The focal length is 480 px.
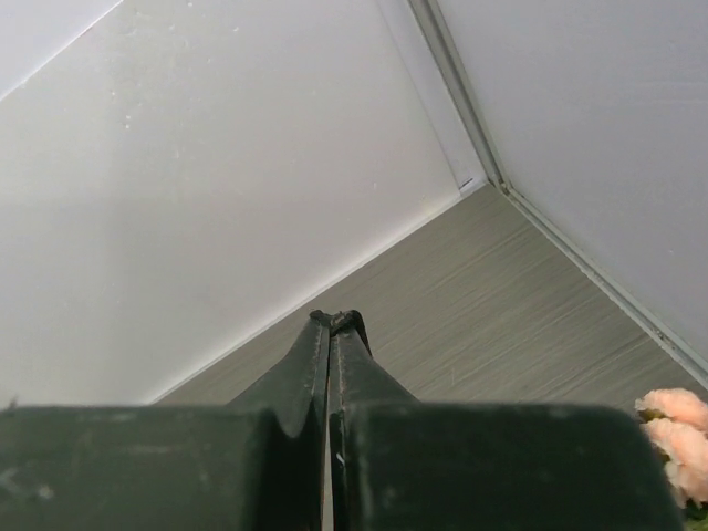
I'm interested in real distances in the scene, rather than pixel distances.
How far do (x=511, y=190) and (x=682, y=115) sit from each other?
0.501 meters

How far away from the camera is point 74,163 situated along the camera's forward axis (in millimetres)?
710

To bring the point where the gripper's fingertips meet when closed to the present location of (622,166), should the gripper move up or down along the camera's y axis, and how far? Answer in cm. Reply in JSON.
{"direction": "up", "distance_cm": 12.0}

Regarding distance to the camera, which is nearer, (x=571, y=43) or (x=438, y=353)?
(x=571, y=43)

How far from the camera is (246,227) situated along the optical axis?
0.852 m

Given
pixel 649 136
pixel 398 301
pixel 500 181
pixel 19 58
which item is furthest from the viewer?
pixel 500 181

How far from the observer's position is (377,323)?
2.721 ft

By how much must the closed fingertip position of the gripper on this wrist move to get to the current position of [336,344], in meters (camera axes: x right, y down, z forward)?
(0.004, 0.000, -0.031)

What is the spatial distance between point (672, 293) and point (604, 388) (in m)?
0.135

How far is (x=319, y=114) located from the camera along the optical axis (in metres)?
0.770

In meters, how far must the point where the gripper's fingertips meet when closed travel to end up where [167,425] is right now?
0.116

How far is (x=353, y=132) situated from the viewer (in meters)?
0.804

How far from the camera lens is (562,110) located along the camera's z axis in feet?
1.755

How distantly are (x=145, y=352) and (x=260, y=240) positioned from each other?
34.3 cm

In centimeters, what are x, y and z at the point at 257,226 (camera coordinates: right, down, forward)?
(-17.5, -7.0, 85.7)

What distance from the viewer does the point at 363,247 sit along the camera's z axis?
94.7 cm

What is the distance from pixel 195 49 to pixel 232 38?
2.18 inches

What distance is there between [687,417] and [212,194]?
70.4 cm

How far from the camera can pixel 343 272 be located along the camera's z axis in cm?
95.2

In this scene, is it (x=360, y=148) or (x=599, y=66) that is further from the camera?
(x=360, y=148)

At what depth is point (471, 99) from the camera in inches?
31.12

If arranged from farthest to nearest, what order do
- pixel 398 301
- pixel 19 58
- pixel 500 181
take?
1. pixel 500 181
2. pixel 398 301
3. pixel 19 58

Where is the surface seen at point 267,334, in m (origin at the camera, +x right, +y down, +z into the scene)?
(-0.176, 0.139, 0.957)

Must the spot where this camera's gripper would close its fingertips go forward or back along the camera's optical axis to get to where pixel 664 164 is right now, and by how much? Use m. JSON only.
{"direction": "forward", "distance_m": 0.275}

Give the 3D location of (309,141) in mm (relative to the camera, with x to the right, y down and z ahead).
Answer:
(-75, -205, 791)

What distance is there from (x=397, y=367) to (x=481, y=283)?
0.623 ft
